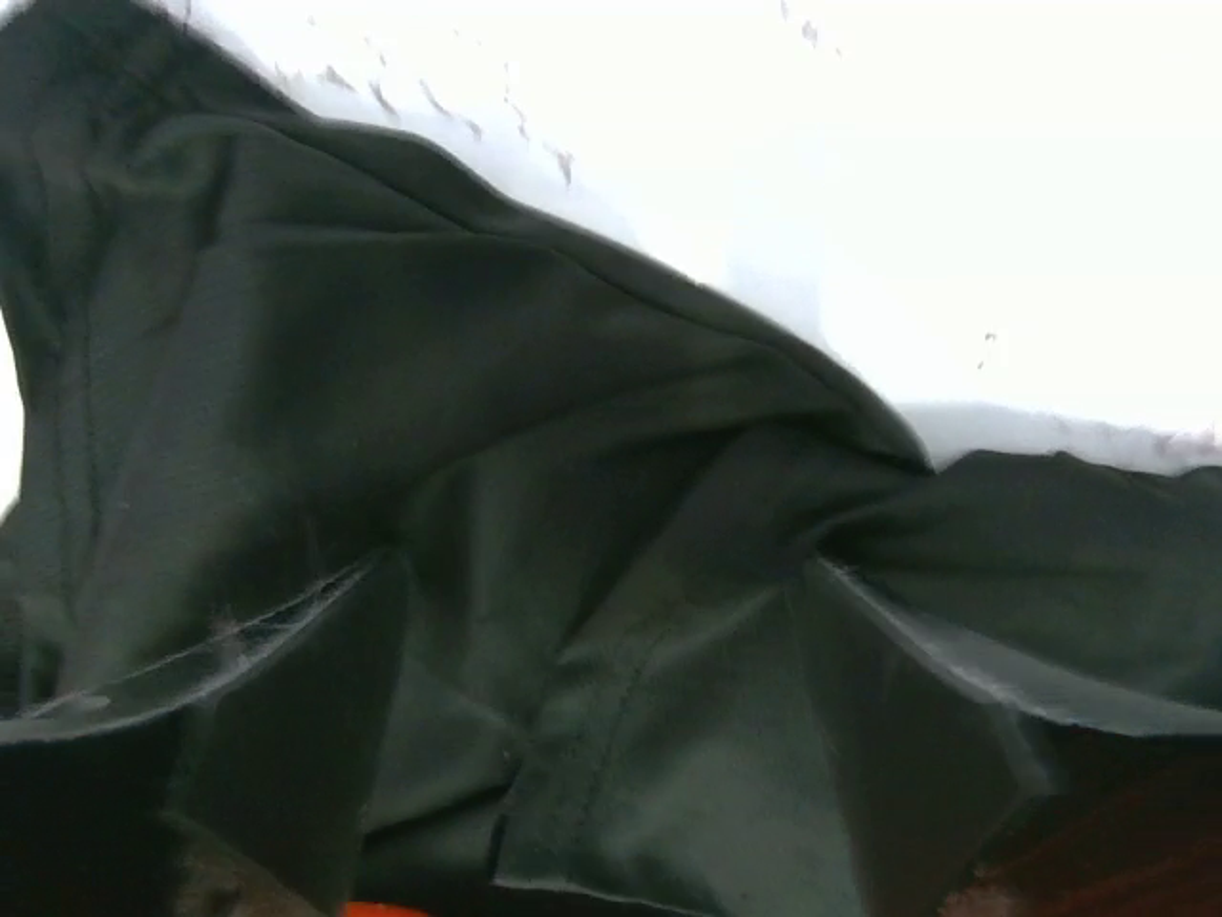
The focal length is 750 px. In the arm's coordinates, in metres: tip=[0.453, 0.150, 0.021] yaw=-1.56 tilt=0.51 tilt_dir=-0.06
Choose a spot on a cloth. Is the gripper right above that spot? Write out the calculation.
Cloth: pixel (464, 568)
Going straight down, the gripper lands at: (597, 563)
Offset right in the picture ~ -0.027 m
Offset up in the picture ~ -0.001 m
Picture right, in the arm's axes = (cos(yaw), sin(yaw)) = (cos(-1.56), sin(-1.56)) = (0.011, -1.000)
Picture up, in the arm's axes = (-sin(yaw), cos(yaw)) = (1.000, 0.011)
Move = offset right * picture right + offset up * picture up = -0.027 * (0.011, -1.000) + (-0.001) * (1.000, 0.011) = (-0.001, 0.027) m
New position = tip + move = (0.453, 0.150) + (-0.001, 0.027) = (0.452, 0.177) m
Distance to move = sqrt((-0.001)**2 + 0.027**2) = 0.027 m
Lined up (within 0.02 m)? 0.027 >= 0.02, so no
